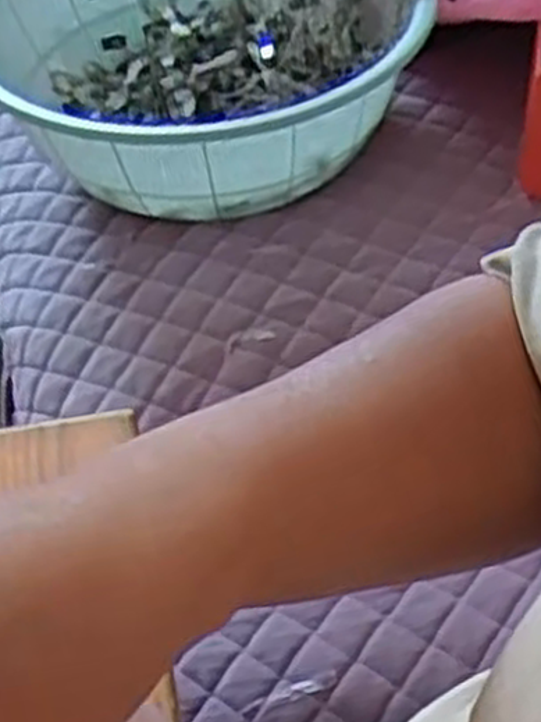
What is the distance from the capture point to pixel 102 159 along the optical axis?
0.743m

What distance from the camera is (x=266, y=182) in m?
0.767

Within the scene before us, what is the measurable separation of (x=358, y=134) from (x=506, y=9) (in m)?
0.144

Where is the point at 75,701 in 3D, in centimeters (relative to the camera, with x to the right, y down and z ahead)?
(-3.9, 6.8, 20.9)

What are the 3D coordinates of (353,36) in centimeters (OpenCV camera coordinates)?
(6.3, -22.9, 83.6)

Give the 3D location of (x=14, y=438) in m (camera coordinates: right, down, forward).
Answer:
(-0.130, 0.042, 0.563)

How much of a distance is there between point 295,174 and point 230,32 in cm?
16.1

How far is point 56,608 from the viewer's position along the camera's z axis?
8.17 inches

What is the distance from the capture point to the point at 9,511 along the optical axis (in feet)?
0.745

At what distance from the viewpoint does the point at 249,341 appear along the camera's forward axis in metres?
0.724

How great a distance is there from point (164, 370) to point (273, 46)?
0.855 feet

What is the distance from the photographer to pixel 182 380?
72.0 centimetres

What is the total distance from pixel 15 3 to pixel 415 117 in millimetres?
308

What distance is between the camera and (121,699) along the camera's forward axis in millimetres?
219

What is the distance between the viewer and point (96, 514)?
235 millimetres

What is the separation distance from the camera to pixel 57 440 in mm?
563
